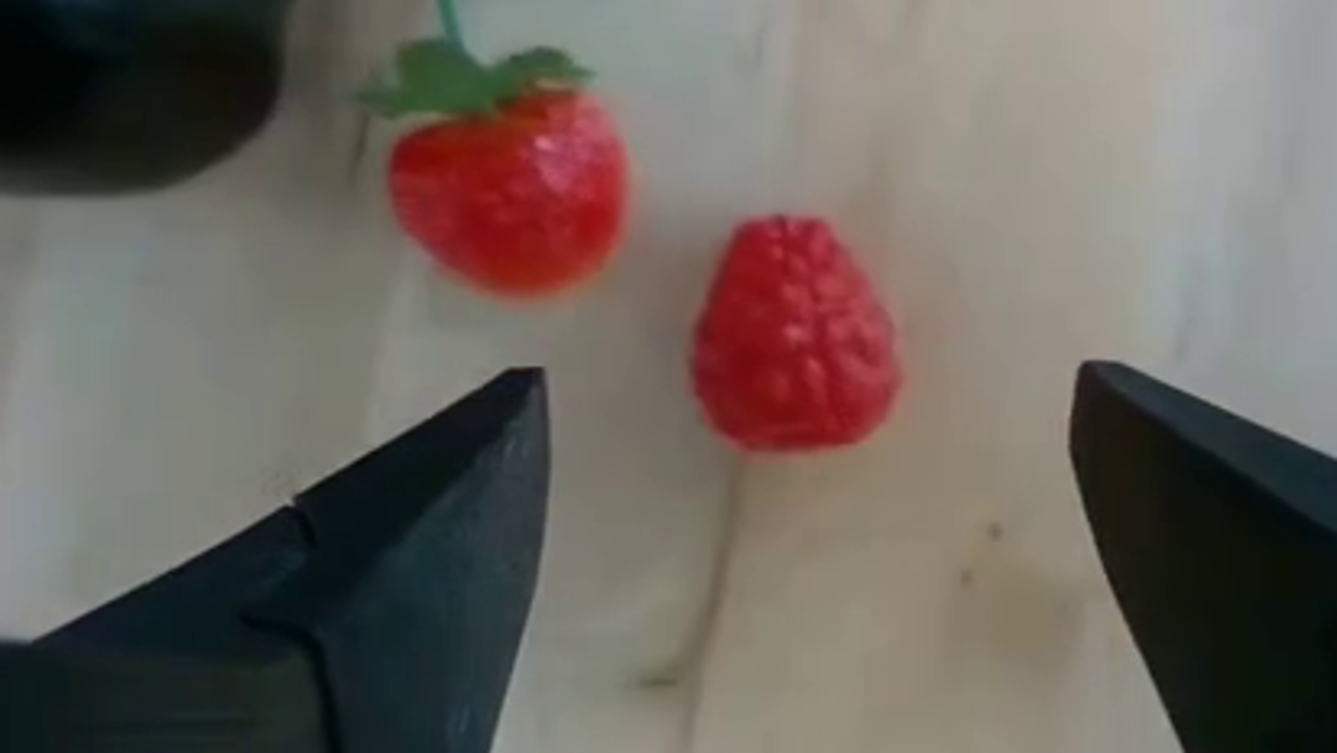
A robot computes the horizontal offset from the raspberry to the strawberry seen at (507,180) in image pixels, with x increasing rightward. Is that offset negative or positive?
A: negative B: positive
A
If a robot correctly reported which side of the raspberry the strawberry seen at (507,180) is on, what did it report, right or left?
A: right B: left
B
